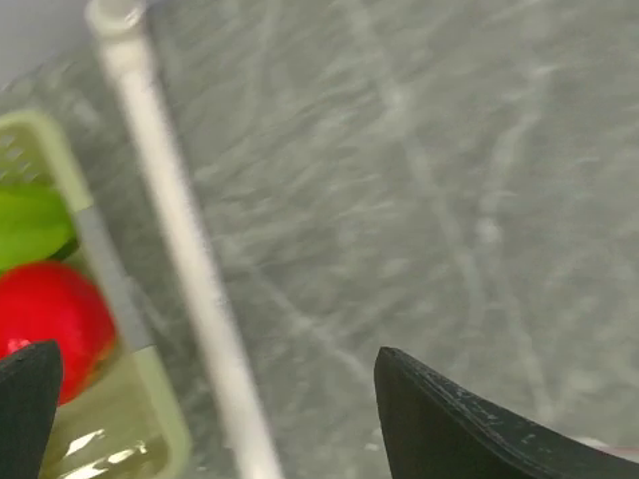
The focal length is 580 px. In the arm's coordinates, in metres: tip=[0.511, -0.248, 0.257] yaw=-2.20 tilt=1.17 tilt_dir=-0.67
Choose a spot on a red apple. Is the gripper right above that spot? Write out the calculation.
Red apple: at (39, 305)
Going straight down, the gripper lands at: (196, 413)
Offset right in the picture ≈ -0.085 m
Offset up in the picture ≈ 0.048 m
Picture right, in the arm's axes = (cos(yaw), sin(yaw)) = (cos(-2.20), sin(-2.20)) = (-0.589, -0.808)
Picture up, in the arm's axes = (-sin(yaw), cos(yaw)) = (0.808, -0.589)
Move = offset right * picture right + offset up * picture up = -0.085 * (-0.589, -0.808) + 0.048 * (0.808, -0.589) = (0.089, 0.040) m
Target = tip + move = (0.511, -0.248) + (0.089, 0.040) = (0.600, -0.208) m
Distance to move = sqrt(0.089^2 + 0.040^2) = 0.098 m
Lined up (within 0.02 m)? 0.098 >= 0.02, so no
